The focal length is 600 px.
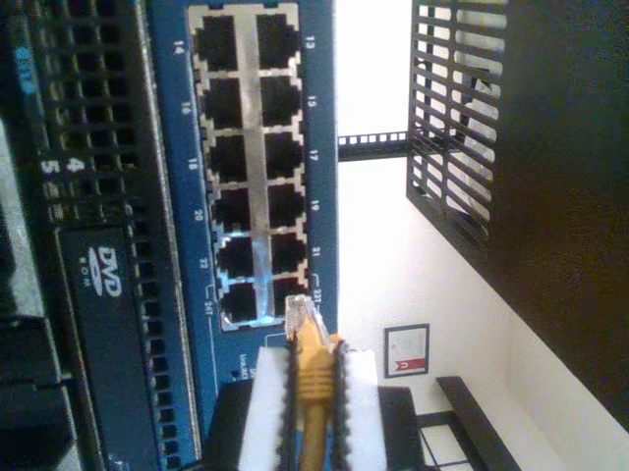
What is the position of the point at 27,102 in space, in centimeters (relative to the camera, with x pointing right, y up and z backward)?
(-6.3, 2.8, -12.8)

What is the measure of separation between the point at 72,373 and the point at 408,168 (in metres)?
0.48

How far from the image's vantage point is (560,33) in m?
0.32

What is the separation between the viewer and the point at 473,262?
45.9 centimetres

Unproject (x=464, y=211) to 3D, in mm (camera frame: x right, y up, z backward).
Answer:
(112, 17, -470)

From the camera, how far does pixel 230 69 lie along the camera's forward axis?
146 millimetres

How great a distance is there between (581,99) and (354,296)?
9.306 ft

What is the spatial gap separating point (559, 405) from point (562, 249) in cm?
311.5

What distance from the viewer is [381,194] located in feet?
9.49

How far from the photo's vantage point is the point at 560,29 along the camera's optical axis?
1.040 ft

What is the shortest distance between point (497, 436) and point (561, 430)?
322 millimetres

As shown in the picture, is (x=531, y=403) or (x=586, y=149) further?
(x=531, y=403)

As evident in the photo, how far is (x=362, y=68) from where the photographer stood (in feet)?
5.75

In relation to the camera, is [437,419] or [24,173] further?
[437,419]

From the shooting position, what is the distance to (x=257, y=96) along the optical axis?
14.9 cm

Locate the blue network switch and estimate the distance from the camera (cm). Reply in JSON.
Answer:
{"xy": [197, 240], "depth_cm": 16.0}

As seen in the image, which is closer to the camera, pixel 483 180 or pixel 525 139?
pixel 525 139

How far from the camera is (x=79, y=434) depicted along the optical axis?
16.5 centimetres

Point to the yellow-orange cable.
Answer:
(313, 393)

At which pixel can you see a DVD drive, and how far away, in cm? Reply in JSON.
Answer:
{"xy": [99, 325], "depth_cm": 15.3}
